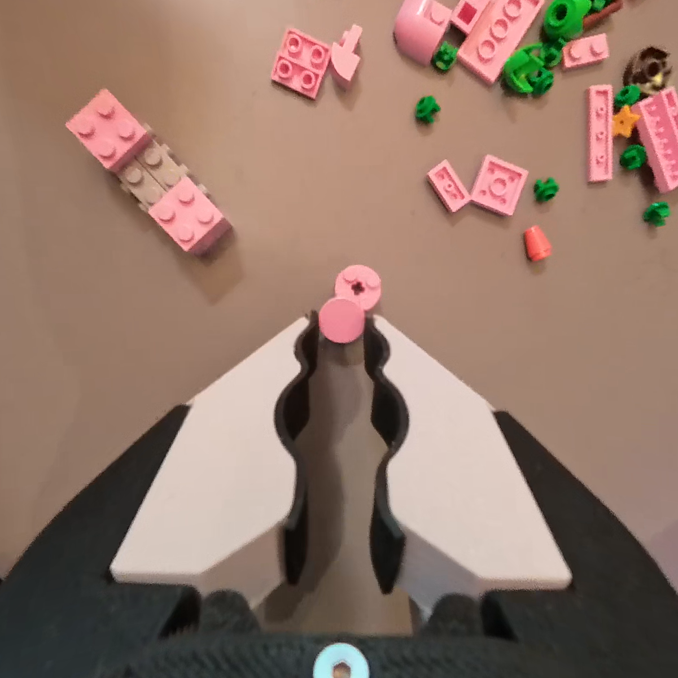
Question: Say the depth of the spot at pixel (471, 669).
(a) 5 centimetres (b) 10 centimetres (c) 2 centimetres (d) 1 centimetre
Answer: (a)

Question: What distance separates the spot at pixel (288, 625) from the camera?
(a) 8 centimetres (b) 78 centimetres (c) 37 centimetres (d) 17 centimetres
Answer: (d)

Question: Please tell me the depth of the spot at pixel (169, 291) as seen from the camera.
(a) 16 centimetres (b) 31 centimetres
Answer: (a)

